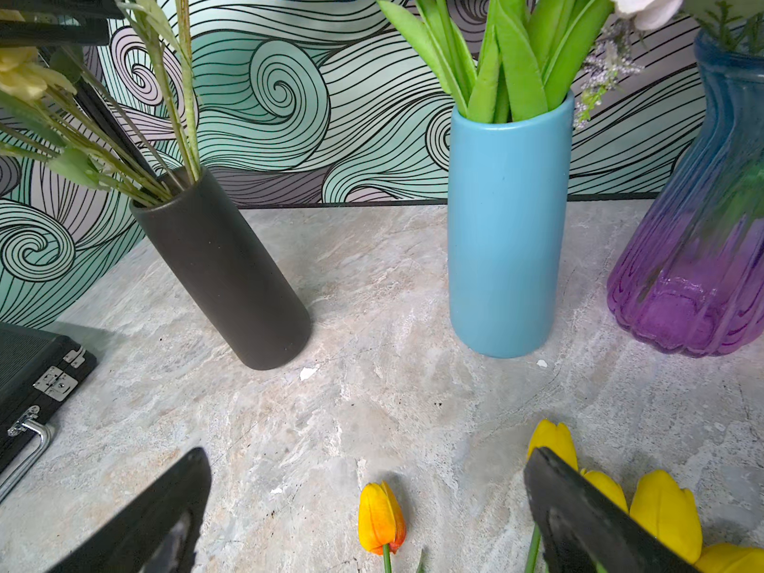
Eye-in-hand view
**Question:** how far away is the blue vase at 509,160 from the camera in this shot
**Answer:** about 202 mm

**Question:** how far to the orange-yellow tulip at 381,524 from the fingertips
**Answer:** about 182 mm

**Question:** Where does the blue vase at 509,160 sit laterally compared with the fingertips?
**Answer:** 90 mm right

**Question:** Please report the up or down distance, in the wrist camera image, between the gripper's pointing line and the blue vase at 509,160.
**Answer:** 62 mm up

